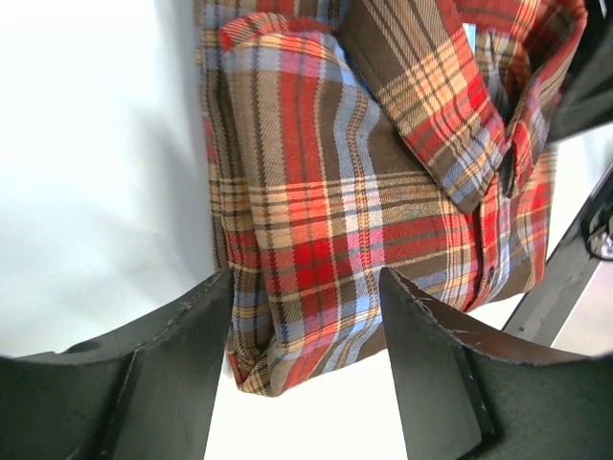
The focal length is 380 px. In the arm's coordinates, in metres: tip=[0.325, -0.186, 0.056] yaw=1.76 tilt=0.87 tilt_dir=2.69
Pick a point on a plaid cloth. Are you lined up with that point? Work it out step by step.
Plaid cloth: at (371, 146)
Where the gripper would land if lowered straight down: (302, 273)
Gap right in the picture ≈ 0.040 m
Gap up in the picture ≈ 0.049 m
Picture right, in the arm's axes = (cos(yaw), sin(yaw)) = (cos(1.76), sin(1.76)) = (-0.188, 0.982)
Picture up, in the arm's axes = (-sin(yaw), cos(yaw)) = (-0.982, -0.188)
Move = gap right · picture right + gap up · picture up = 0.040 · (-0.188, 0.982) + 0.049 · (-0.982, -0.188) = (-0.056, 0.030) m
Target = tip + move = (0.325, -0.186) + (-0.056, 0.030) = (0.269, -0.156) m
Distance to move = √((-0.056)² + 0.030²) = 0.064 m
Lined up (within 0.02 m)? 0.064 ≥ 0.02, so no
